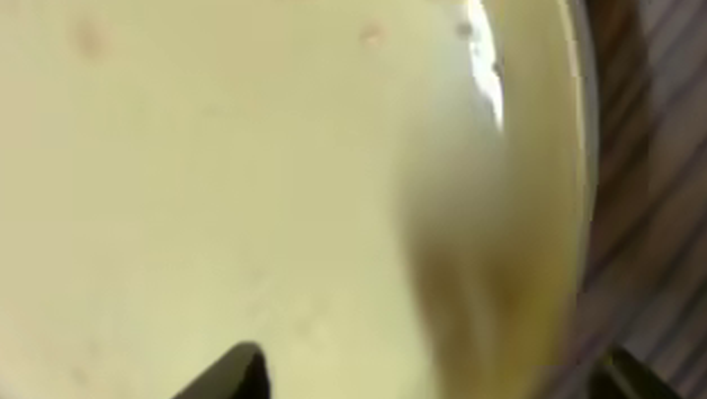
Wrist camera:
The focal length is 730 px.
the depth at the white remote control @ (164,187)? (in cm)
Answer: white remote control not visible
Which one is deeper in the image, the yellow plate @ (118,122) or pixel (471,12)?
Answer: the yellow plate @ (118,122)
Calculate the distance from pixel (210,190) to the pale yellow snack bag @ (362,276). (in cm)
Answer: can't see any pale yellow snack bag
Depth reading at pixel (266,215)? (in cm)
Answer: roughly 15.3 cm
